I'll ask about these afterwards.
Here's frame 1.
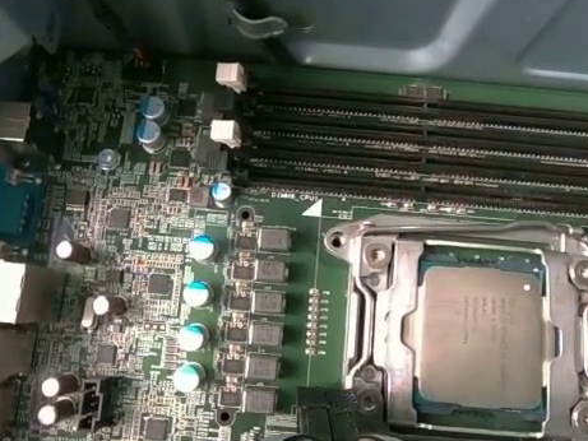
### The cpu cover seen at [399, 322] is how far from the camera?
About 161 millimeters

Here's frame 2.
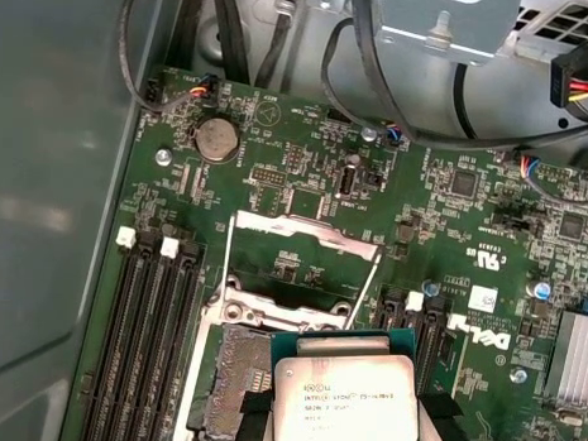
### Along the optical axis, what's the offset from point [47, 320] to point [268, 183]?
About 36 millimeters

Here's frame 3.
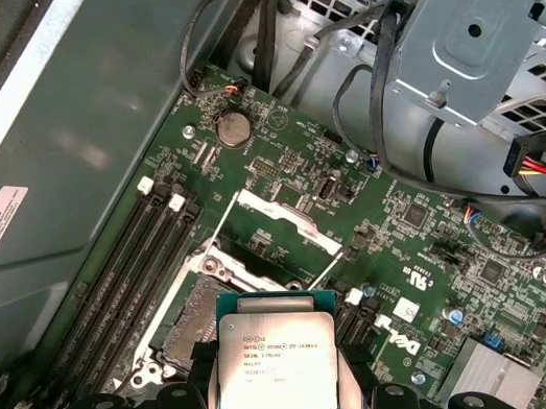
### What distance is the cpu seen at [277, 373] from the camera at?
About 145 millimeters

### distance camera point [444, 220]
About 258 millimeters

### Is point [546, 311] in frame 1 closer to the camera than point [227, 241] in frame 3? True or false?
True

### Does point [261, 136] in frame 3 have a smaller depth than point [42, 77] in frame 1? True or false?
False

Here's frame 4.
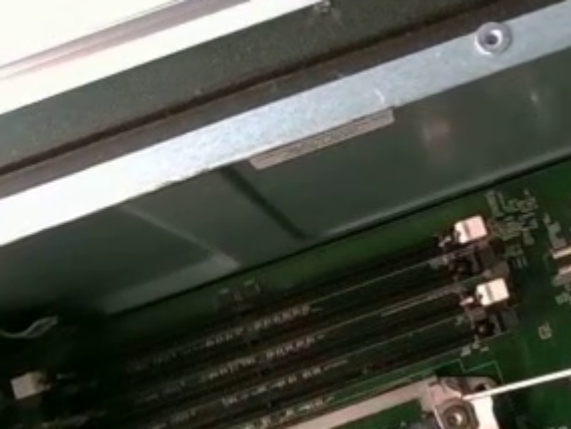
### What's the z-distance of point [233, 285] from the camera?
About 270 millimeters

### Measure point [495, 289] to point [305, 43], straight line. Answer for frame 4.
About 142 millimeters

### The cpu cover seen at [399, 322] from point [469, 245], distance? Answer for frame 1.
About 36 millimeters

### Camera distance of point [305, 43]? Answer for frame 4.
About 120 millimeters

